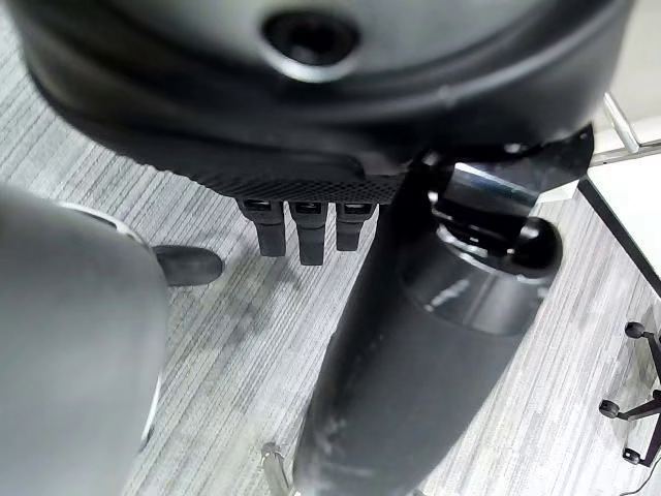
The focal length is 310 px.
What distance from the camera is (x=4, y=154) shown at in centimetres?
47.1

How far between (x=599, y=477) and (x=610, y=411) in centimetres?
26.3

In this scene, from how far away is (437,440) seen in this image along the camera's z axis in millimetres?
72

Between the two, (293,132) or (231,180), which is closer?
(293,132)

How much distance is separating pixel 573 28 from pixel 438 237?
0.109ft

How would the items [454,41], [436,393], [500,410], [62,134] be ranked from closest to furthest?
[454,41], [436,393], [62,134], [500,410]

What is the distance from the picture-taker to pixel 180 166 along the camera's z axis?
0.231ft

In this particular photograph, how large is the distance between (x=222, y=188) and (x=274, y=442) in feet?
2.247

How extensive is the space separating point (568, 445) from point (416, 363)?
139.3 centimetres

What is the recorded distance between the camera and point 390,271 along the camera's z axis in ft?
0.206

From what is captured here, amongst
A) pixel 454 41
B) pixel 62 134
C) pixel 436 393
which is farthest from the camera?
pixel 62 134

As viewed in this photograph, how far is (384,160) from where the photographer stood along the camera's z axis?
0.210 feet

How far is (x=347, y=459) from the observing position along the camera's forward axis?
82 millimetres

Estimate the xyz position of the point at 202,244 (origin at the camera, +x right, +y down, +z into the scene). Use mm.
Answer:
(-261, -29, 573)

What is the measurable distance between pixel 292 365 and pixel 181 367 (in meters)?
0.205

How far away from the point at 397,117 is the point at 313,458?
0.089 m

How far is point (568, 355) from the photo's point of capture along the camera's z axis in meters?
1.026

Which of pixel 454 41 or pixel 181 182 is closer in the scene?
pixel 454 41

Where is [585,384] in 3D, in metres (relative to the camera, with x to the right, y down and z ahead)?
(0.830, 0.431, 1.084)

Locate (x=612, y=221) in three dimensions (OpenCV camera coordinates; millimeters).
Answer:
(925, -134, 1082)

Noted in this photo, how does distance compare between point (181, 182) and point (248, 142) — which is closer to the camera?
point (248, 142)

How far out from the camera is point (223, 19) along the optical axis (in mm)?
44

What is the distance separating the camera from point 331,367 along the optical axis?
0.269 ft
